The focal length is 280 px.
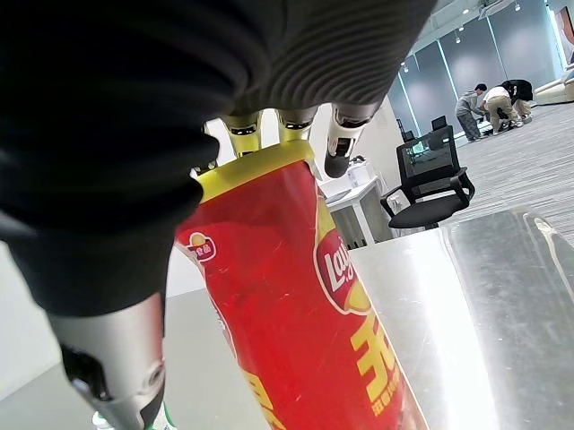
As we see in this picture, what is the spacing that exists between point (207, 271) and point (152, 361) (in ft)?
0.13

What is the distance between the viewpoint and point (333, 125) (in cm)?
13.0

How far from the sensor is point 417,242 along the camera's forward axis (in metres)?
0.48

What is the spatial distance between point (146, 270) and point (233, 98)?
4.3cm

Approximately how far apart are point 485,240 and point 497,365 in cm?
24.3

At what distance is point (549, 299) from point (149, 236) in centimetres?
34.7

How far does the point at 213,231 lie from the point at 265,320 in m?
0.04

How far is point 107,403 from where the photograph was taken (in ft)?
0.22

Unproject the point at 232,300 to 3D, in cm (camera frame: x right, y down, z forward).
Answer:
(-1.5, 2.7, 10.7)

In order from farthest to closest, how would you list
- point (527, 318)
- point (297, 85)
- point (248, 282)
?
point (527, 318), point (248, 282), point (297, 85)

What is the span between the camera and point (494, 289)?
0.29 m

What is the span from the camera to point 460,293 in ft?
1.02

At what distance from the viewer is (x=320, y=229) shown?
10.9 centimetres

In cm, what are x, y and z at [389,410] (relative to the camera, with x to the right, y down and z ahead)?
(5.1, 7.8, 12.2)

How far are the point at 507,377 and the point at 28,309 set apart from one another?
103.1 centimetres

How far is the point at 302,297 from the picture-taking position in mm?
106

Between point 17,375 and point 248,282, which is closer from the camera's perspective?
point 248,282

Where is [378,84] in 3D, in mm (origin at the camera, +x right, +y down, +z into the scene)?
(34, -47, 89)

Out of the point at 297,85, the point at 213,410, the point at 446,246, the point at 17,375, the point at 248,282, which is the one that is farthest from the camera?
the point at 17,375

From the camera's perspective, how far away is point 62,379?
565 mm

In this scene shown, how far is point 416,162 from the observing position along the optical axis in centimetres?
202.3

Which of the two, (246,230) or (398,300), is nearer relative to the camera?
(246,230)
